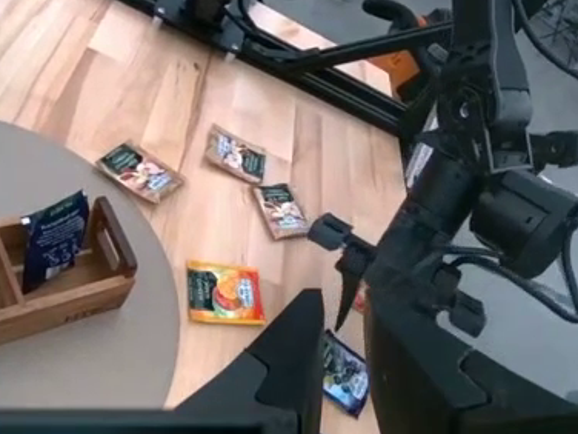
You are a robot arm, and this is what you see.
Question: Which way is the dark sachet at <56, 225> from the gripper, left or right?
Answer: Left.

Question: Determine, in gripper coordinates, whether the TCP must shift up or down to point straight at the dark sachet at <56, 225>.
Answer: Down.

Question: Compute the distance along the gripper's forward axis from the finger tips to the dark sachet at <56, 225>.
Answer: 0.249 m.

